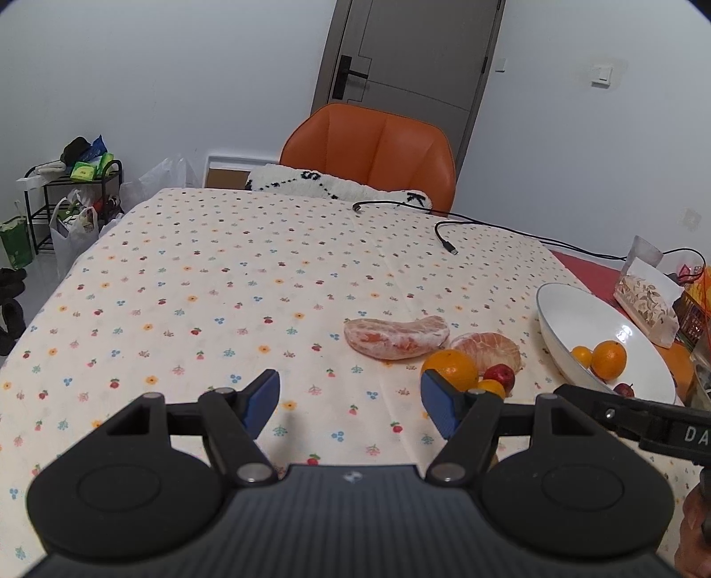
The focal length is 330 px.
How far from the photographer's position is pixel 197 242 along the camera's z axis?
32.2 centimetres

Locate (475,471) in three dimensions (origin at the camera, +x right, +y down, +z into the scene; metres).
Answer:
(0.026, 0.037, 0.060)

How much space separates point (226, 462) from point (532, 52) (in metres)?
1.781

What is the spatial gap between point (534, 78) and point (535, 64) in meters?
0.080

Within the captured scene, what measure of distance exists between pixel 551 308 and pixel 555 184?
1.038 metres

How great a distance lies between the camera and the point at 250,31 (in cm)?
114.0

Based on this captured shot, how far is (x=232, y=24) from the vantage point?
109.2 centimetres

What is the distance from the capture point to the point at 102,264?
252mm

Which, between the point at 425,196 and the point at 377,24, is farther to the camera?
the point at 377,24

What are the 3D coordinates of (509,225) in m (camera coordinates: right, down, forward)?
(0.700, -0.321, 1.335)

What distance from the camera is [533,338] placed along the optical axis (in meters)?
0.306

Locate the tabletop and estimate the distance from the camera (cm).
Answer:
[222, 276], 28.1 cm

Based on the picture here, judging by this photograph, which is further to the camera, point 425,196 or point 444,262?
point 425,196

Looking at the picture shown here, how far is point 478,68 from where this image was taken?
1.400 metres

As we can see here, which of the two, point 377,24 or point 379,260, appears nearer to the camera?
point 379,260

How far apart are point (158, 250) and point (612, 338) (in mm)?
532

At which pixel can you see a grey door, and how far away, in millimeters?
(400, 67), 1365 millimeters

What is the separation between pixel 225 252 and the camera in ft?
1.037

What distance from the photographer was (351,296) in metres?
0.298

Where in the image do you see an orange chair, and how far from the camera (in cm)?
(369, 151), 86.8 cm
